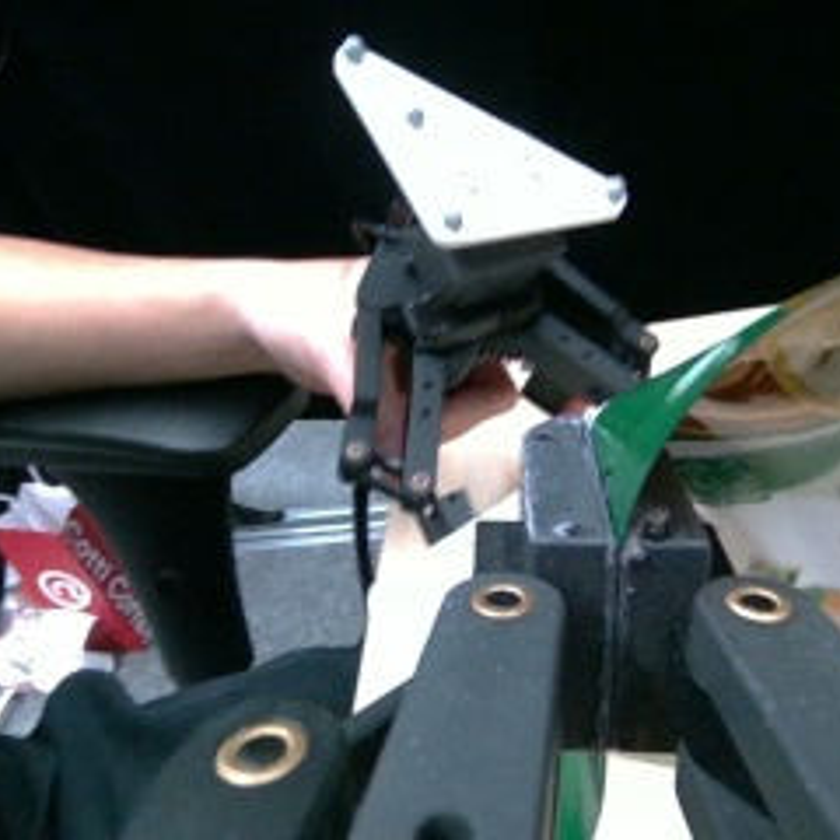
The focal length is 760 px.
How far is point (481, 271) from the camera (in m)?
0.241
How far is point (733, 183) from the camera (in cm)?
94.1
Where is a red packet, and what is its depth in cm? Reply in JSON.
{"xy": [43, 533], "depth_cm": 109.7}
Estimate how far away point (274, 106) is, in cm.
101.8
